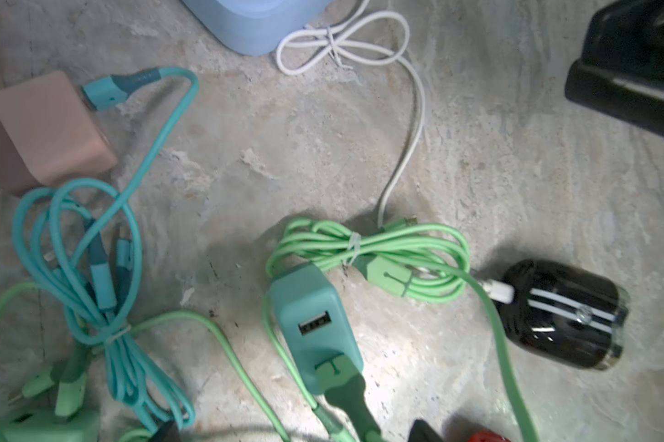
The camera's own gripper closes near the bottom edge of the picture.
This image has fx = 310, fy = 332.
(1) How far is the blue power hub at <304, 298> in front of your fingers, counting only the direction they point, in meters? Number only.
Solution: 0.048
